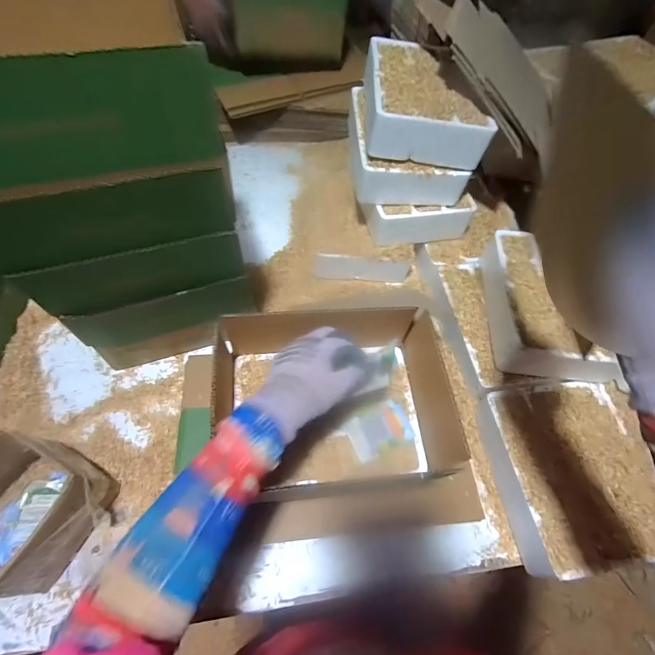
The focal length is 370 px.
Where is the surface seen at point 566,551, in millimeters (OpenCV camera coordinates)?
(296, 277, 461)

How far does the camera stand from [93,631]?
22.8 cm

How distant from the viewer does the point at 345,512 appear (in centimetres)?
52.2

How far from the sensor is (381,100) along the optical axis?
555mm

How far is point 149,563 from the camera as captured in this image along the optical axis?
0.249 meters

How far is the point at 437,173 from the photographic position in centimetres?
60.3

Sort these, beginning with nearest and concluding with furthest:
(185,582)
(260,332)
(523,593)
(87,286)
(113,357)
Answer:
1. (185,582)
2. (87,286)
3. (113,357)
4. (260,332)
5. (523,593)

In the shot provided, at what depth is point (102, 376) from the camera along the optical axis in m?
0.615

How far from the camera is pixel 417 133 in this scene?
559mm

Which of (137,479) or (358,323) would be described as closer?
(137,479)

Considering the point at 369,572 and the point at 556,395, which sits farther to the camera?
the point at 556,395

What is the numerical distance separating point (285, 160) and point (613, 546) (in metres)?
0.966

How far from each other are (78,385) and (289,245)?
0.457 meters

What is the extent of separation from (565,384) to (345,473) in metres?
0.380

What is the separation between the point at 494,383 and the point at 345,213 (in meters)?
0.421

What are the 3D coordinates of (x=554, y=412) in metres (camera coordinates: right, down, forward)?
(0.336, 0.125, 0.550)

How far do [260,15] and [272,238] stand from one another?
0.499 metres

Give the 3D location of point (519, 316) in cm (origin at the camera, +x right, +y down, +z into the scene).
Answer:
(28.3, -1.7, 54.8)

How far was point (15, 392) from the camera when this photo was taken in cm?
57.8

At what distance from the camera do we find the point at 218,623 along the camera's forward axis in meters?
1.019

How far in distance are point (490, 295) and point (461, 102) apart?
1.029 feet

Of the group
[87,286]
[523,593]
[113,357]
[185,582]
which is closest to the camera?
[185,582]
